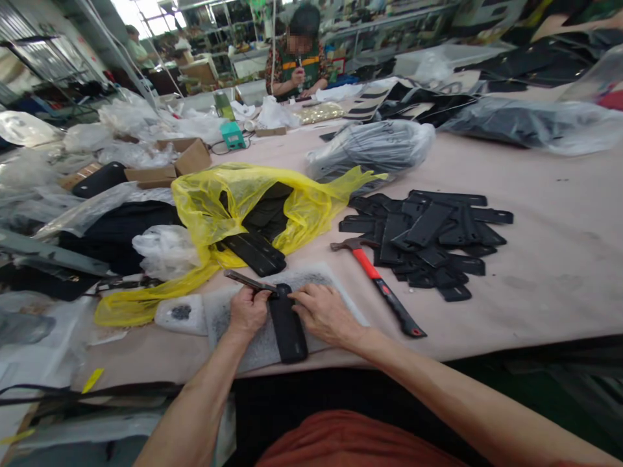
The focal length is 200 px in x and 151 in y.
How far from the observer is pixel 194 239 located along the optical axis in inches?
16.02

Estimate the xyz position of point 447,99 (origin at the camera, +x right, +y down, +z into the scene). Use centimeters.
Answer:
(51.9, -70.7, 95.6)

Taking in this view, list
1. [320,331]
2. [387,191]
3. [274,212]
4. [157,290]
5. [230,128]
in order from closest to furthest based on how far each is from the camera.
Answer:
[320,331]
[157,290]
[274,212]
[387,191]
[230,128]

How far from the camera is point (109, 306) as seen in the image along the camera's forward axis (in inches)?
14.50

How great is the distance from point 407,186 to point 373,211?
0.18m

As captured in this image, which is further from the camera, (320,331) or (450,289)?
(450,289)

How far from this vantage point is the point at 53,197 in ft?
1.70

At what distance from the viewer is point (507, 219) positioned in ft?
2.07

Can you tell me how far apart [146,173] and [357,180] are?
0.73 metres

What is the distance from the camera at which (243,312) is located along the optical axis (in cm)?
34.2

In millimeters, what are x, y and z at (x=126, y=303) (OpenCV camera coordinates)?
(-426, 216, 390)

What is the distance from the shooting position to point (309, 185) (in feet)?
1.85

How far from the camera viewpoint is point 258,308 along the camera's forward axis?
352mm

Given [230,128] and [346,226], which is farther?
[230,128]

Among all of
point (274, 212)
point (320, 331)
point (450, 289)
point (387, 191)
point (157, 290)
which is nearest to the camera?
point (320, 331)

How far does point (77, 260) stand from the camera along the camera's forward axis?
36.2 centimetres

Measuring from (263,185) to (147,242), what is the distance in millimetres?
336

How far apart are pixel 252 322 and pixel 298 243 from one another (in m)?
0.27

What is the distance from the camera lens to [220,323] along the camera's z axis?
387 mm

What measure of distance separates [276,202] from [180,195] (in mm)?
265

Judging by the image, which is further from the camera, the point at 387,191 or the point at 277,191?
the point at 387,191

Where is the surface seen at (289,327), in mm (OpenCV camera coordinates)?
(-43, 238, 388)

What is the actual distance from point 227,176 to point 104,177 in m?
0.60
